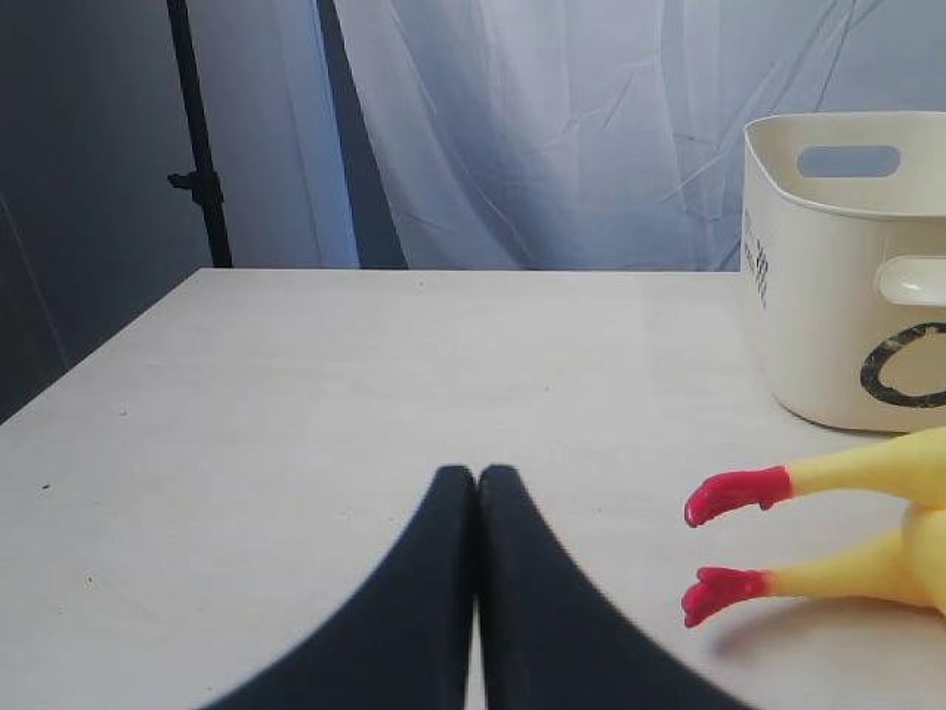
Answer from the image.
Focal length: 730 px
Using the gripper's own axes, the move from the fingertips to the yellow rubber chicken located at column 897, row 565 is 182 mm to the right, 138 mm down and 159 mm forward.
